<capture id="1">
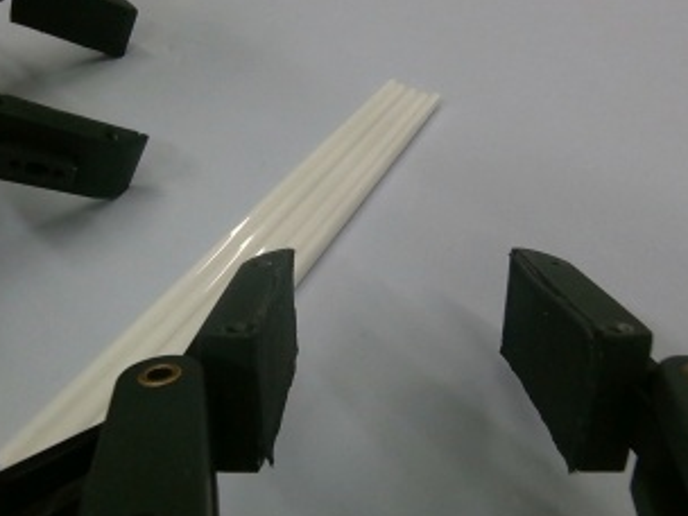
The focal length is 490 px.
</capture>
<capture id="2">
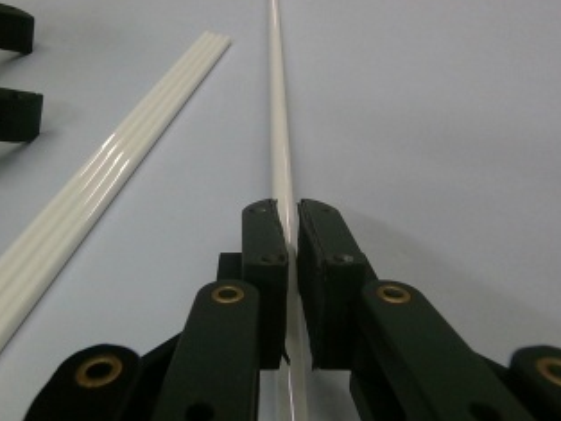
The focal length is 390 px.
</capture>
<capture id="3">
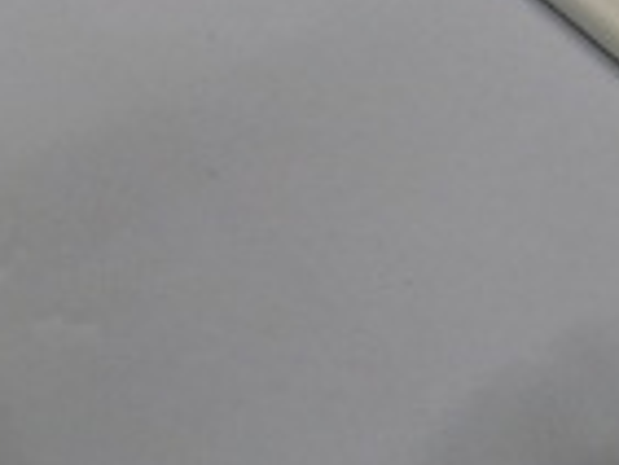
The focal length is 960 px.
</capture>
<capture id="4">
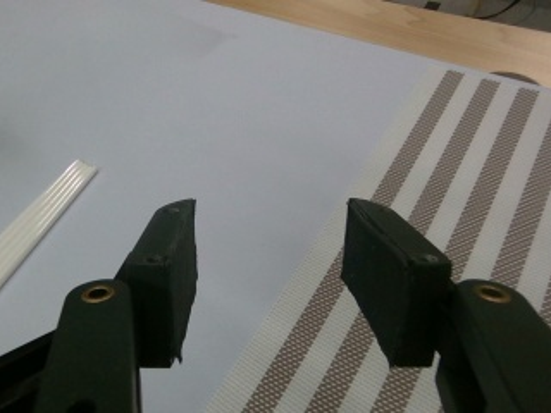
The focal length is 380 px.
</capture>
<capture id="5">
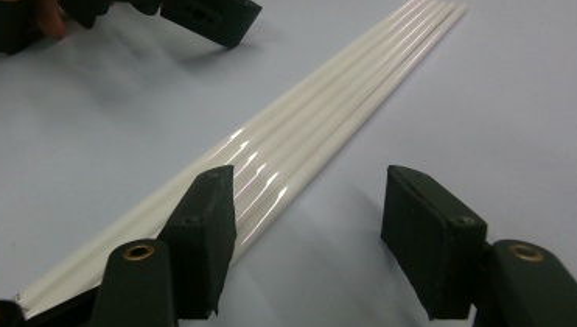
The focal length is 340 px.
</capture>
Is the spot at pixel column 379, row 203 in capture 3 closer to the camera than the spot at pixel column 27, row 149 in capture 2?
yes

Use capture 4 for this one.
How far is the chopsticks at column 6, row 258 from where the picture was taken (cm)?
approximately 21.1 centimeters

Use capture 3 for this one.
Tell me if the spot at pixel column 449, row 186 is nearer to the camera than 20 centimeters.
yes

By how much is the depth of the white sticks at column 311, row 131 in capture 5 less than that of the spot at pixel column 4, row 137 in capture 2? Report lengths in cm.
3.3 centimeters

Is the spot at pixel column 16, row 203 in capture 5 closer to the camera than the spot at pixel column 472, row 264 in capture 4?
yes

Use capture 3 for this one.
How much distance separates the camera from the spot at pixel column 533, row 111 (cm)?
approximately 13.7 centimeters

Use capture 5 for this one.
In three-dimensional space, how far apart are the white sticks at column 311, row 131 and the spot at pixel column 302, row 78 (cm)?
approximately 3.2 centimeters

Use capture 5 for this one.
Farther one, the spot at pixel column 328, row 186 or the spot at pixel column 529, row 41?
the spot at pixel column 529, row 41

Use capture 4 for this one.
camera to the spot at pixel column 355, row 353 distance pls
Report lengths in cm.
approximately 17.5 centimeters

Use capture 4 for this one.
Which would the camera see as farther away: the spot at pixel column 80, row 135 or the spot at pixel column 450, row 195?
the spot at pixel column 80, row 135

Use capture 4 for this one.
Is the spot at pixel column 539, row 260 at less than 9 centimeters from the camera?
no

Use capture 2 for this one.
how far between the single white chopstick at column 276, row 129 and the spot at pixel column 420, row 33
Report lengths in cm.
approximately 7.2 centimeters

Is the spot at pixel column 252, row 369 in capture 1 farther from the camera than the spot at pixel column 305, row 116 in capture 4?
no

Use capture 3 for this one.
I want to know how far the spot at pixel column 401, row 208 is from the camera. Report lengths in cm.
approximately 12.5 centimeters

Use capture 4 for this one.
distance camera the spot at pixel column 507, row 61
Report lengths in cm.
approximately 30.8 centimeters

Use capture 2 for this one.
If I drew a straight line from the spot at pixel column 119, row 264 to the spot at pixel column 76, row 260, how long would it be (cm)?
approximately 1.8 centimeters

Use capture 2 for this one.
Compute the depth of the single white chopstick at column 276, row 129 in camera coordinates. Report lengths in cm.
approximately 14.7 centimeters

